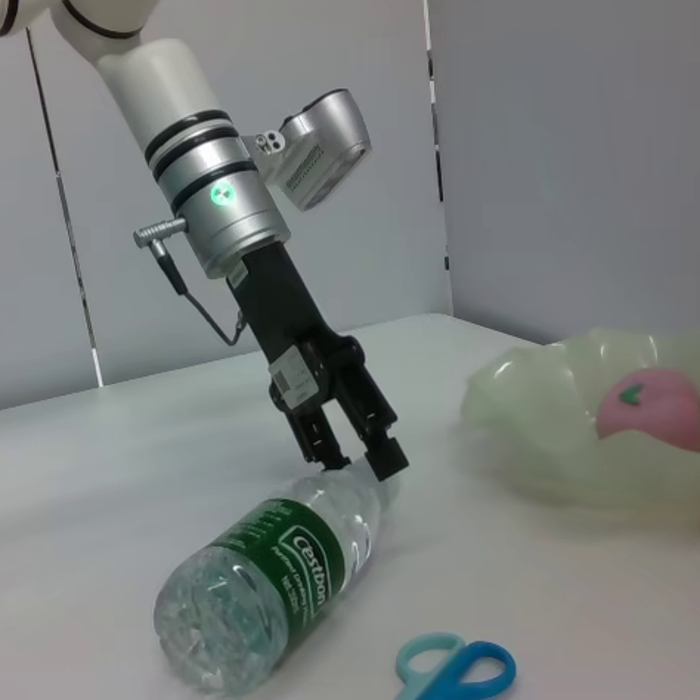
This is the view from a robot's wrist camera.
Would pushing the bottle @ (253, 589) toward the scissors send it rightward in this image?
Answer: yes
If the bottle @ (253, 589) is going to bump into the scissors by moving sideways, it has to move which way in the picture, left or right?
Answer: right
